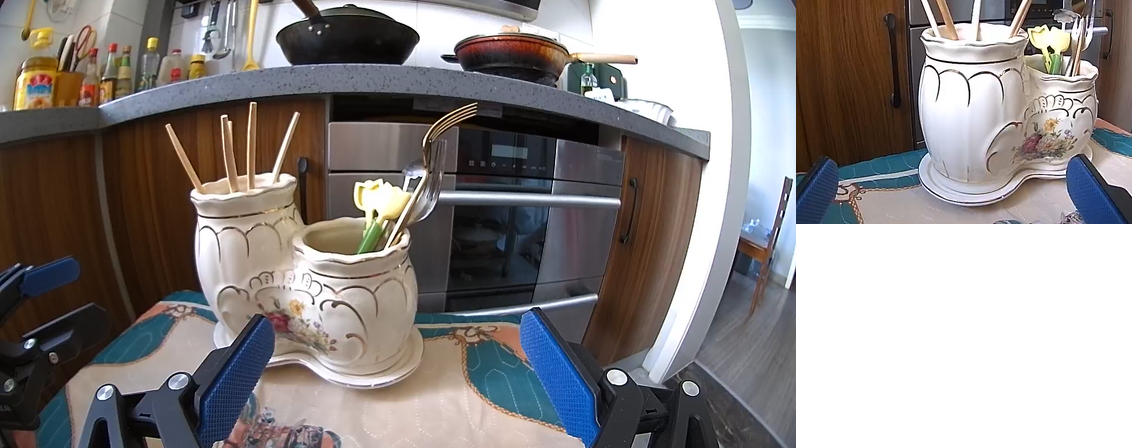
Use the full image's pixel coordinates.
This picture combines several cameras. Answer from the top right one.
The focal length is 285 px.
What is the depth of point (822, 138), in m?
0.423
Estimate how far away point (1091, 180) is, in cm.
9.2
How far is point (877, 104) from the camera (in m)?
0.461
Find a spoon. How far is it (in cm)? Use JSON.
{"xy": [1080, 23], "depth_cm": 28.1}
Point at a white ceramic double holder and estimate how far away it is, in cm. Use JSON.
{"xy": [999, 116], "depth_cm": 20.2}
